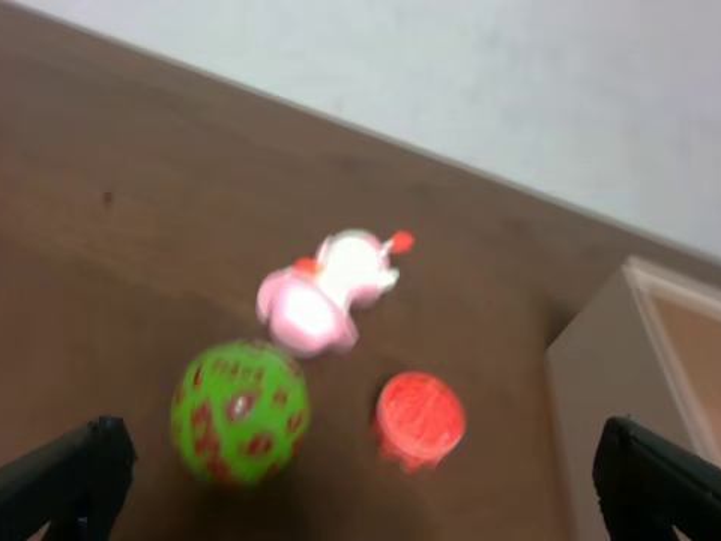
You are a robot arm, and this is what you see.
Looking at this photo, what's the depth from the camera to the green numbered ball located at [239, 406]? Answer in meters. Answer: Close to 0.21 meters.
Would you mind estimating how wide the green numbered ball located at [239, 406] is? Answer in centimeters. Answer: Approximately 6 centimeters.
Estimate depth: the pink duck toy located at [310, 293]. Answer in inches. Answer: Somewhere near 12 inches.
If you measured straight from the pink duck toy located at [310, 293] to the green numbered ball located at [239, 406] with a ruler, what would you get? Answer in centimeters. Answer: That's roughly 10 centimeters.
